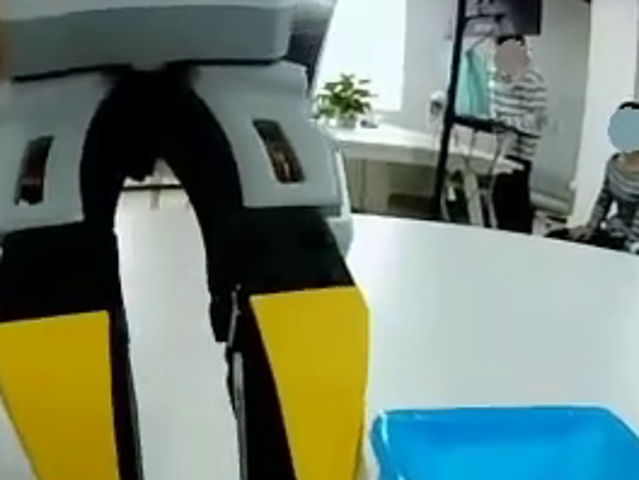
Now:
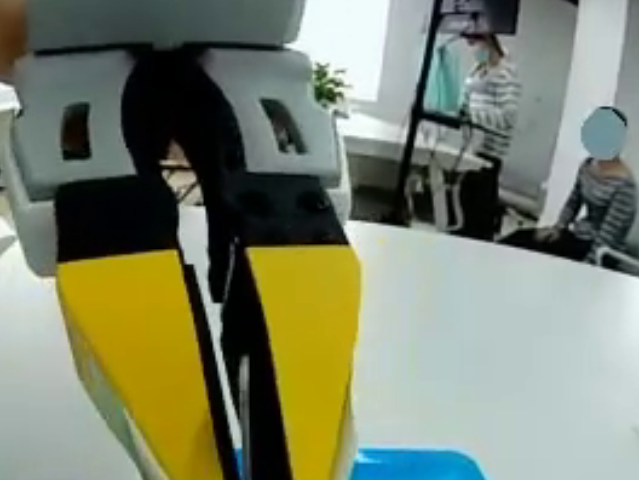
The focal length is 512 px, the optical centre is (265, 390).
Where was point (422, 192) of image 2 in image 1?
[455, 200]
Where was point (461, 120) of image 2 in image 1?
[492, 123]
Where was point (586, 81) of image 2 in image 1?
[605, 78]
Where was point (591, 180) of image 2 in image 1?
[620, 177]
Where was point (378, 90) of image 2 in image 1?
[402, 99]
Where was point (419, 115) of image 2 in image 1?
[452, 119]
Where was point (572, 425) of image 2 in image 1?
out of view
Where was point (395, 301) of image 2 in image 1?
[478, 291]
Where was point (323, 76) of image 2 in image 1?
[348, 87]
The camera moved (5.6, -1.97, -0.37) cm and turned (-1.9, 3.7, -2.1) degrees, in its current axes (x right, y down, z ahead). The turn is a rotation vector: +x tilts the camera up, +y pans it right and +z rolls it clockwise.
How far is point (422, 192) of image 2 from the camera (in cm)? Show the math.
Same point in image 1: (455, 200)
Lens distortion: too large to triangulate
Estimated depth ≈ 214.9 cm
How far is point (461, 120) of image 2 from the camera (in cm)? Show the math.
Same point in image 1: (492, 123)
Lens distortion: too large to triangulate
Estimated depth ≈ 154.5 cm
